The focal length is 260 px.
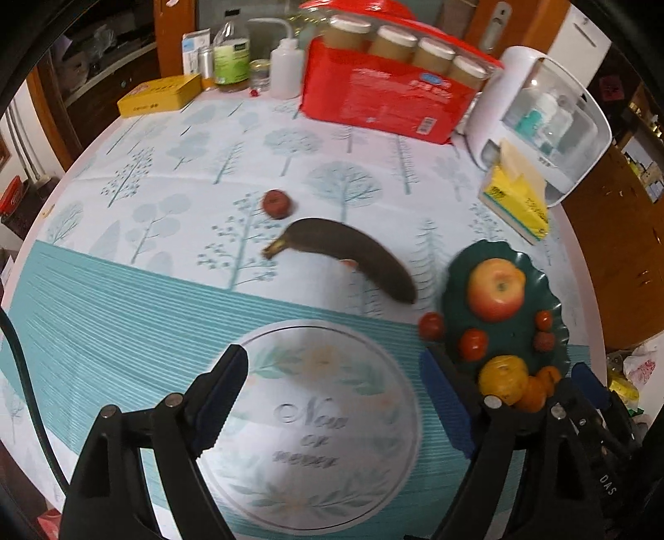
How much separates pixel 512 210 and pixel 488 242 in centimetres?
12.3

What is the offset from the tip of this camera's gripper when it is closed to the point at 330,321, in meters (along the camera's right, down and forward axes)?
(0.000, 0.001, 0.099)

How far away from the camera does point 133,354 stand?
0.593 feet

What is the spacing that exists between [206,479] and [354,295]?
0.729ft

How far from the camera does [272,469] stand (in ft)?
0.542

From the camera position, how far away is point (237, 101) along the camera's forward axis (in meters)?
0.377

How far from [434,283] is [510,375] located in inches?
5.13

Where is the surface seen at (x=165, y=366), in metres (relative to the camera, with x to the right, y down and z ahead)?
(-0.147, 0.076, 0.184)

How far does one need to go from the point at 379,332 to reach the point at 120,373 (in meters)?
0.257

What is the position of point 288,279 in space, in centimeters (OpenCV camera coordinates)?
(-4.0, -0.2, 24.1)

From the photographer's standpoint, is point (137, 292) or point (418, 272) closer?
point (137, 292)

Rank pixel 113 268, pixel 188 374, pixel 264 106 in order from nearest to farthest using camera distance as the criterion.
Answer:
pixel 188 374, pixel 113 268, pixel 264 106

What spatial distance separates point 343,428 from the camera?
190 millimetres

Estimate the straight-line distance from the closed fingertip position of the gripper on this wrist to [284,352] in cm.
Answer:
9.3

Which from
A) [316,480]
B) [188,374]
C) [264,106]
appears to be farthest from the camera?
[264,106]

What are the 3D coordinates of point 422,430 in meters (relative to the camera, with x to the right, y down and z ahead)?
(0.085, 0.138, 0.197)

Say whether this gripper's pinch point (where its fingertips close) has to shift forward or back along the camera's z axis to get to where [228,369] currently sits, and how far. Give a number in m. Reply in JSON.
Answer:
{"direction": "back", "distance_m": 0.039}

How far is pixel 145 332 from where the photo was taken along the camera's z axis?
0.631ft

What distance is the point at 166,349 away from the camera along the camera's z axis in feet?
0.625

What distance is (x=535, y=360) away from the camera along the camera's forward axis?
0.776 ft

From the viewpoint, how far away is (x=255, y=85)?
1.303ft

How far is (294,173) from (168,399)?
11.67 inches

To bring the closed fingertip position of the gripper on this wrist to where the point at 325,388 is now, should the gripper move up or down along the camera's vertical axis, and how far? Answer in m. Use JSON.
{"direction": "down", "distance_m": 0.055}

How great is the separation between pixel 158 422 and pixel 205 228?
0.232 metres

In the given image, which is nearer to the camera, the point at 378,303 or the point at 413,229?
the point at 378,303

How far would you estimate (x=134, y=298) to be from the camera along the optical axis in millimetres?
203

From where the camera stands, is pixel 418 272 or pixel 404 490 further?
pixel 418 272
